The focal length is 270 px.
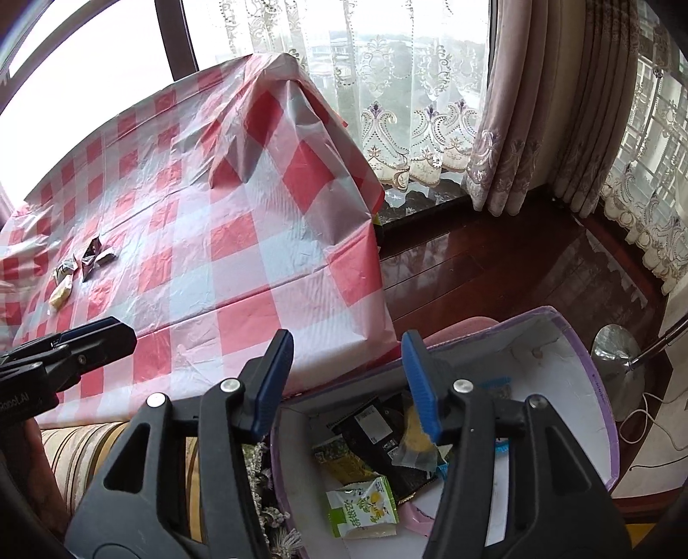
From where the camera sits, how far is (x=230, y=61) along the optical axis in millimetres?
413

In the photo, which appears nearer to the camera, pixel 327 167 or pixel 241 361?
pixel 241 361

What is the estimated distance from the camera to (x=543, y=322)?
0.234 m

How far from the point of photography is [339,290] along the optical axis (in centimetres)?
22.2

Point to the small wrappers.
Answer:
(87, 266)

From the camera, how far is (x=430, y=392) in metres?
0.077

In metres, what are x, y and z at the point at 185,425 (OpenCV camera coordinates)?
(-0.051, 0.050, 0.062)

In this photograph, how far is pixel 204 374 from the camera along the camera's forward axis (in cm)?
18.2

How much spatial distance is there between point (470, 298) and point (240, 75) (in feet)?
3.280

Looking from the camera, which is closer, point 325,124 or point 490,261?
point 325,124

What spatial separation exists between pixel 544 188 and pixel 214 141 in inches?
62.71

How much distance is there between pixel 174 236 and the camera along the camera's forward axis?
29.2 centimetres

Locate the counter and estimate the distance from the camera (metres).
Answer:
(241, 240), 0.273 metres

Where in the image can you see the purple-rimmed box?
[602, 413]

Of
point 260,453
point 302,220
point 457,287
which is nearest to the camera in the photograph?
point 260,453

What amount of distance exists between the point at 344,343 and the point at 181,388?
145 mm

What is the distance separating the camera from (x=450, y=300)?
0.939m

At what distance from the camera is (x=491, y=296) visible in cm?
93.2

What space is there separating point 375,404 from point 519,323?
0.177m

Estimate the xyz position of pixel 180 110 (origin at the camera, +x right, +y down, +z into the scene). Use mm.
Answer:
(-352, -333, 404)
